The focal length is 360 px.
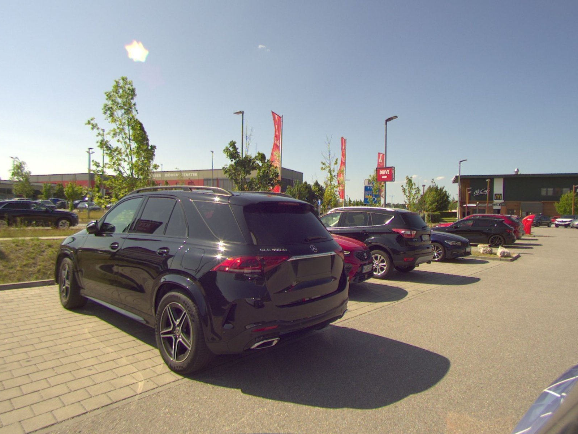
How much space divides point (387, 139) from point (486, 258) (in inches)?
262

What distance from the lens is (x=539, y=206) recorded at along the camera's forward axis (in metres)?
74.7

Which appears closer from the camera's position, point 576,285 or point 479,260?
point 576,285

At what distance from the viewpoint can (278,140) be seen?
1860 cm

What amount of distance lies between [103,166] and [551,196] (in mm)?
85904

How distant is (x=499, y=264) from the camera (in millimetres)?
11911

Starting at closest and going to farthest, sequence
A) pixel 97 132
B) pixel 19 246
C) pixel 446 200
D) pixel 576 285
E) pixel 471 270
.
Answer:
pixel 576 285 < pixel 471 270 < pixel 97 132 < pixel 19 246 < pixel 446 200

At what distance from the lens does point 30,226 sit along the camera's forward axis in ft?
63.1

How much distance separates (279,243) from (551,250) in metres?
17.7

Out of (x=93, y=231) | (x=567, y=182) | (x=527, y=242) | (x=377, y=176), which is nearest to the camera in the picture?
(x=93, y=231)

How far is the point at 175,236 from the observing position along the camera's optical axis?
3.70 meters

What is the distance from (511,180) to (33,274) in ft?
286

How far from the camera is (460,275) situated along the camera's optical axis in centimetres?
955

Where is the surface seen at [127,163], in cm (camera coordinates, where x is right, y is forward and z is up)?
(-515, 1113, 165)

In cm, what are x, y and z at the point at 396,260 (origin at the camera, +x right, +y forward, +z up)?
(249, 856, -98)

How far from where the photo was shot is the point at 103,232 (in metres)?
4.77

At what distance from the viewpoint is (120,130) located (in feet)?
36.3

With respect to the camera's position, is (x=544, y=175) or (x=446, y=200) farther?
(x=544, y=175)

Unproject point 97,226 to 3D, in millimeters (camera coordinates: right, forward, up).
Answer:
(-2552, 4630, -129)

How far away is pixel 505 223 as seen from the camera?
1838cm

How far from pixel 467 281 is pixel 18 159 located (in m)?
38.8

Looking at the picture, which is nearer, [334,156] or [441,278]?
[441,278]

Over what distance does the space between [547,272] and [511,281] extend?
7.99ft
